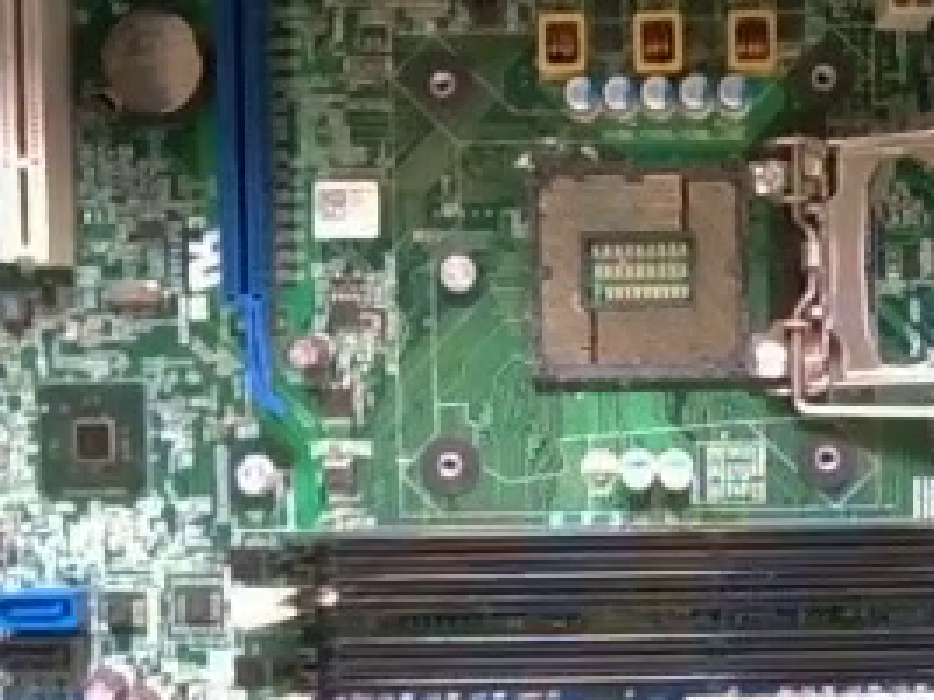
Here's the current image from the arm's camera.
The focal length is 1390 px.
Q1. Sliding the camera sideways to get the open processor socket out of the shot quickest, which way should it move, right or left?
A1. left

Q2. Which half of the photo, left or right, would you crop off to keep the open processor socket?
A2. left

